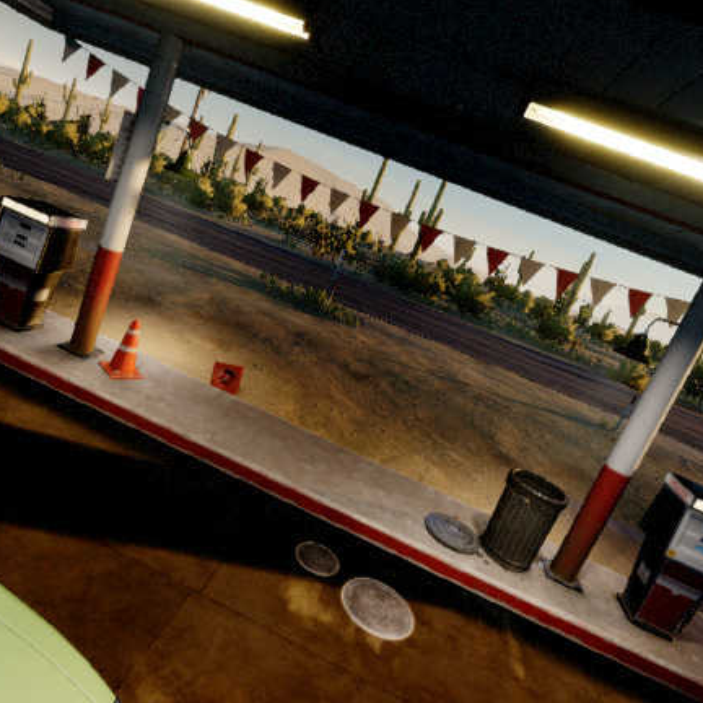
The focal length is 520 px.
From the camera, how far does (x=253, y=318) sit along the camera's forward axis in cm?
1135

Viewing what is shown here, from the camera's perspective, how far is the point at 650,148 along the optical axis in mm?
3409

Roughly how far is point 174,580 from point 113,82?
7.67m

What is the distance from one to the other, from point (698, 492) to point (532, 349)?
2015 cm

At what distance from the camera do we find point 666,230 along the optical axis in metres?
6.64

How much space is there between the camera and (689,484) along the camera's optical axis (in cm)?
558

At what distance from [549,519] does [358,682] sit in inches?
105

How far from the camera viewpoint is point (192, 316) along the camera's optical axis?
9925mm

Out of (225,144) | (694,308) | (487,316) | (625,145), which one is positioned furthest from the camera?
(487,316)

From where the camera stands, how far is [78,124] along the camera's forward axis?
69043 mm

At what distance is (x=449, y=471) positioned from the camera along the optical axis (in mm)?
8028

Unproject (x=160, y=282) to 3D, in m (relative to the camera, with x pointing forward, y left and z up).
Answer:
(11.39, 4.25, 1.57)

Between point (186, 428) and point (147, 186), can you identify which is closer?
point (186, 428)

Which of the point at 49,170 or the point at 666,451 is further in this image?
the point at 49,170

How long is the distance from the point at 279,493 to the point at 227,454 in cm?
69

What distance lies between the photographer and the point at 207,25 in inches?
213

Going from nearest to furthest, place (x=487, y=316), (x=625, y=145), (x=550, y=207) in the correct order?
(x=625, y=145) → (x=550, y=207) → (x=487, y=316)

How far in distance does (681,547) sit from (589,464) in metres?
5.47

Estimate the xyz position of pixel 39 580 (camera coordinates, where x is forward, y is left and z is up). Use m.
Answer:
(3.54, 2.10, -1.52)

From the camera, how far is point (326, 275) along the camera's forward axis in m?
21.8

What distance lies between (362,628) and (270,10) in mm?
4797

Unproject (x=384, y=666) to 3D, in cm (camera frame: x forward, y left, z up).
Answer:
(405, -24, -235)

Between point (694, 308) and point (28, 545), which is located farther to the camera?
point (694, 308)
